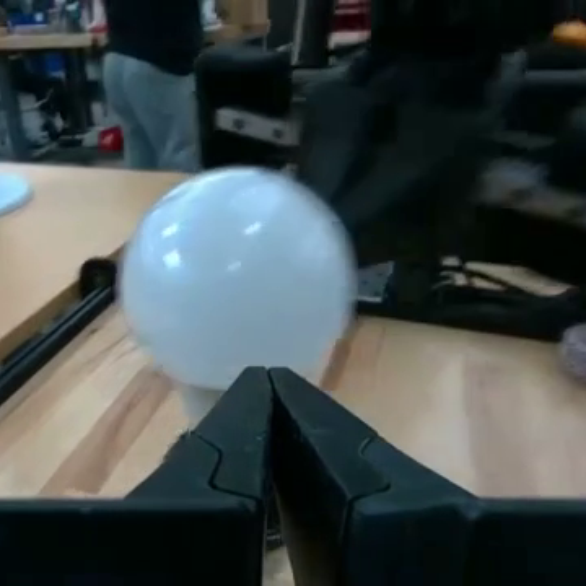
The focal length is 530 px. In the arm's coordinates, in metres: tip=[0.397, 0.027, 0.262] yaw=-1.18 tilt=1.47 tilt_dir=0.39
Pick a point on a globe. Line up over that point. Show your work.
Globe: pixel (235, 280)
Where the gripper would land: below the image
Gap right in the image ≈ -0.007 m
Gap up in the image ≈ 0.010 m
Image right, in the arm's axes = (cos(yaw), sin(yaw)) = (cos(-1.18), sin(-1.18)) = (0.381, -0.925)
Image up, in the arm's axes = (-sin(yaw), cos(yaw)) = (0.925, 0.381)
Move = gap right × image right + gap up × image up = -0.007 × (0.381, -0.925) + 0.010 × (0.925, 0.381) = (0.007, 0.010) m
Goal = tip + move = (0.397, 0.027) + (0.007, 0.010) = (0.404, 0.037) m
Length of the move = √(0.007² + 0.010²) = 0.012 m
Lined up before the move (within 0.02 m)? 0.012 < 0.02, so yes
